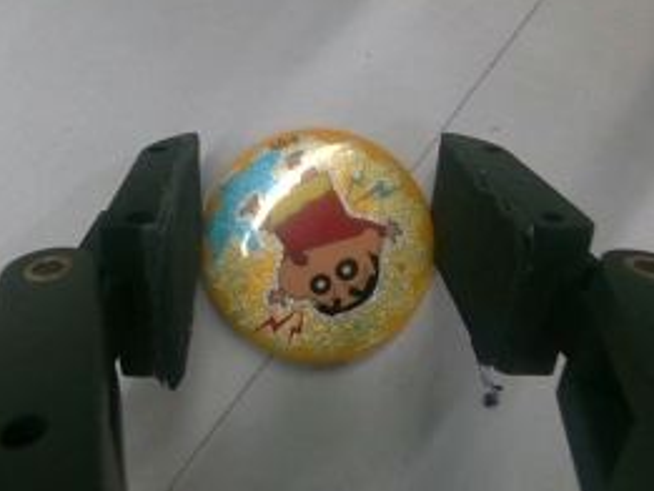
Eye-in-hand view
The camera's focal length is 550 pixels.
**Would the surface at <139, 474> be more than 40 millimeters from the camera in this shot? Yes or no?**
Yes

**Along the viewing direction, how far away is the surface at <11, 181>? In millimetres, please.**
102 millimeters

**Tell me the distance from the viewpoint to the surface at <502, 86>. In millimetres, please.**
114 millimeters

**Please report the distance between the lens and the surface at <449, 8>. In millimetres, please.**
114 millimeters

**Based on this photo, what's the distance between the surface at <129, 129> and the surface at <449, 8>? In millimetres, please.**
71 millimeters

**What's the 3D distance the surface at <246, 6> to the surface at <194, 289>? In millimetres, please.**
60 millimeters

